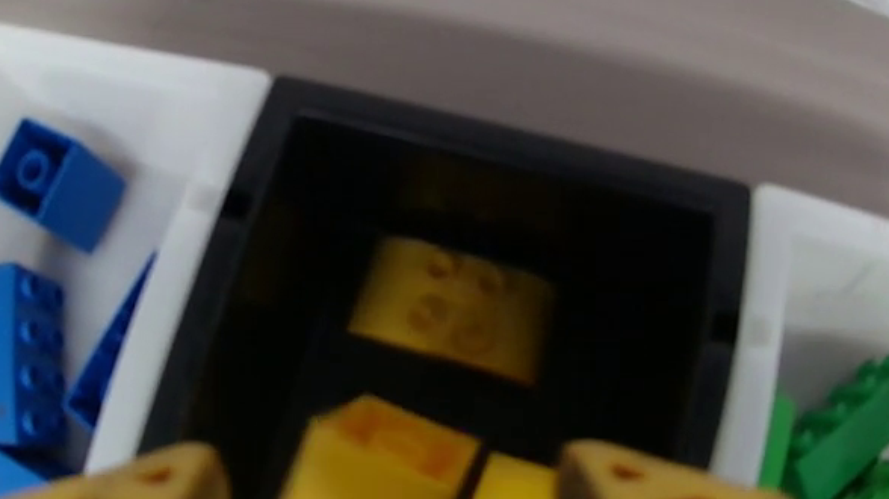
### Which direction, left or right, must x grow across the image so that the blue brick @ (x=47, y=174) gets a larger x than the yellow brick @ (x=437, y=301)?
Left

### If I'm looking into the lens and want the yellow brick @ (x=437, y=301) moved next to the green lego @ (x=841, y=436), do I move it to my right or left?
Left

### With the origin at the green lego @ (x=841, y=436) and x increasing to the right in the image, is the blue brick @ (x=47, y=174)'s x coordinate positive or negative?
Negative

